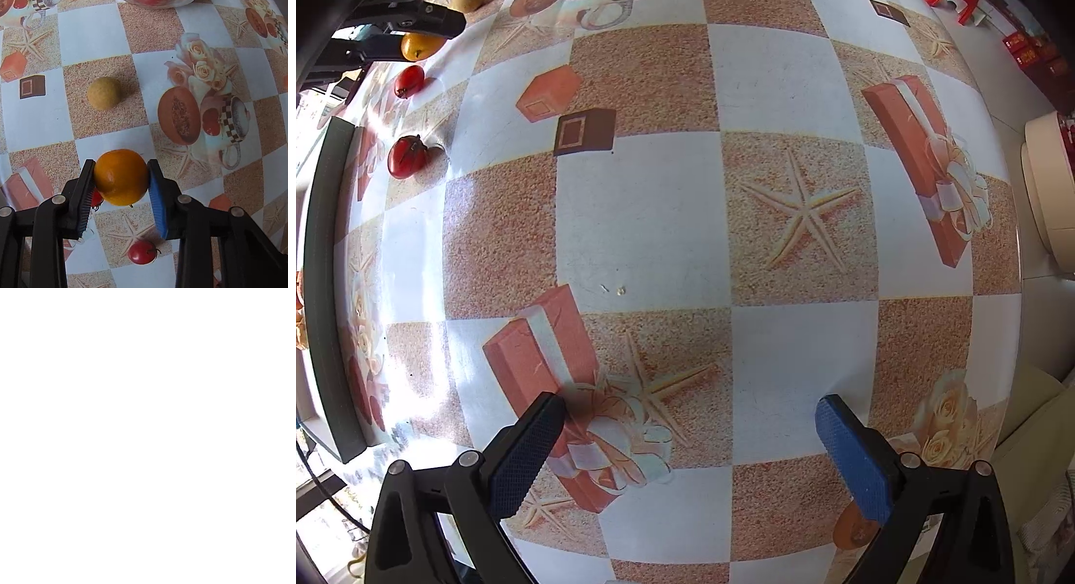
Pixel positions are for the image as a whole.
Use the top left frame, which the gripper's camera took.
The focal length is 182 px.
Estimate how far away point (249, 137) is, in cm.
15.4
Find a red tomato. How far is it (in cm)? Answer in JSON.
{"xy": [141, 251], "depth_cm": 11.6}
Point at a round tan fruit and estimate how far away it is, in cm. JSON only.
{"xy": [103, 93], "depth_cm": 12.6}
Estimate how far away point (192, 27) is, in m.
0.162
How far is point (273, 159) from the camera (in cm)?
15.4
